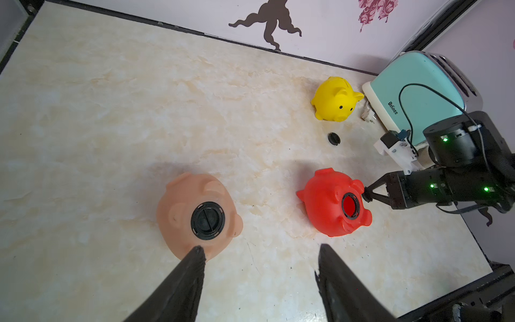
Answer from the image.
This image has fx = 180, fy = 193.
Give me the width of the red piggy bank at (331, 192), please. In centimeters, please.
10.9 cm
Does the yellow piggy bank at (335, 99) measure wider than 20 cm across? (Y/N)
N
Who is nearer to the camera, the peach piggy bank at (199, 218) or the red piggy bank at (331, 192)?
the peach piggy bank
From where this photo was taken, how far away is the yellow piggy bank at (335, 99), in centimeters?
46.3 cm
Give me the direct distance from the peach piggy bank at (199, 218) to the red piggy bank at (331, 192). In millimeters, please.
218 mm
